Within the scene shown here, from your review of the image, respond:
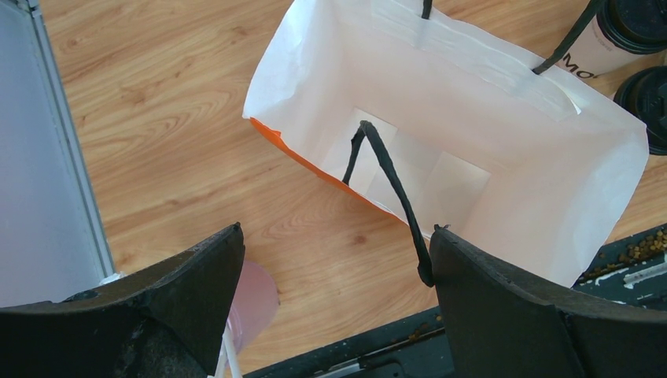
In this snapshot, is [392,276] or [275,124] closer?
[275,124]

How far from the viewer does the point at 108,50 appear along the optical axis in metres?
0.519

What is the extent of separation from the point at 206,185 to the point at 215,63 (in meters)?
0.182

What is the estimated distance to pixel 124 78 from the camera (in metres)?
0.512

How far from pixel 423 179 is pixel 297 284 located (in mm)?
222

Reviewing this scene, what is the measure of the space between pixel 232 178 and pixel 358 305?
248 millimetres

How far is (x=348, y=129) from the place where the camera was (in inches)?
18.62

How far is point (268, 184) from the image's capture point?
0.478 meters

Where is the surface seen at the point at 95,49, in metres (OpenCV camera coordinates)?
(-0.379, -0.222, 0.521)

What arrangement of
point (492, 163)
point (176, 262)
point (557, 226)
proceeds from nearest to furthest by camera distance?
point (176, 262) < point (557, 226) < point (492, 163)

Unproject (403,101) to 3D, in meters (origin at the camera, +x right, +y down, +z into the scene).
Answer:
(0.068, -0.096, 0.360)

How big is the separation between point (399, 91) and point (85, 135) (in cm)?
47.7

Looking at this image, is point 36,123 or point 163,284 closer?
point 163,284

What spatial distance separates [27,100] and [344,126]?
1.636 feet

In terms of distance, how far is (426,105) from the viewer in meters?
0.335

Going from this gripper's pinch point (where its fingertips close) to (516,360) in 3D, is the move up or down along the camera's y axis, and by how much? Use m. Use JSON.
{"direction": "down", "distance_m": 0.022}

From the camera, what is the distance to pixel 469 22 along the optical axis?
0.475m

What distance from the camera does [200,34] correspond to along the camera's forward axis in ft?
1.665

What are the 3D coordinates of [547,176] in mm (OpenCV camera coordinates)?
(155, -12, 251)

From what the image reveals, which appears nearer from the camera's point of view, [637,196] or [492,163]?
[492,163]

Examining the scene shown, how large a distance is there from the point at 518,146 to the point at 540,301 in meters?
0.258

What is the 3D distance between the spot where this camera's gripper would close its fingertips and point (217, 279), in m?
0.054

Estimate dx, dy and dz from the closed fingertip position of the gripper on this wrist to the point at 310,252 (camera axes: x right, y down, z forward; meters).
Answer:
(-0.039, 0.064, 0.315)

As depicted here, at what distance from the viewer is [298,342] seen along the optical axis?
0.455m

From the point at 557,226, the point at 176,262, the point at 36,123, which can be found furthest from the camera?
the point at 36,123

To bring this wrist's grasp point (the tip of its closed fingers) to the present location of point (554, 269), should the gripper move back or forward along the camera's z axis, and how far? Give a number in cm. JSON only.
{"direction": "forward", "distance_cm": 4.2}

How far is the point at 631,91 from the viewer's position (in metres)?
0.335
